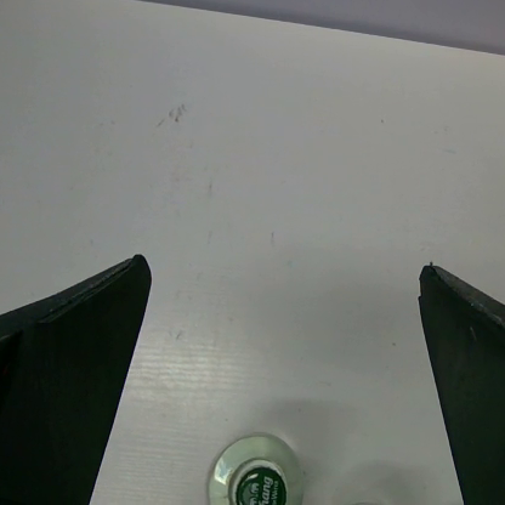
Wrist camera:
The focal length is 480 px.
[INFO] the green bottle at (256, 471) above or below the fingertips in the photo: below
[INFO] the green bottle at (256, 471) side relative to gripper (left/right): left
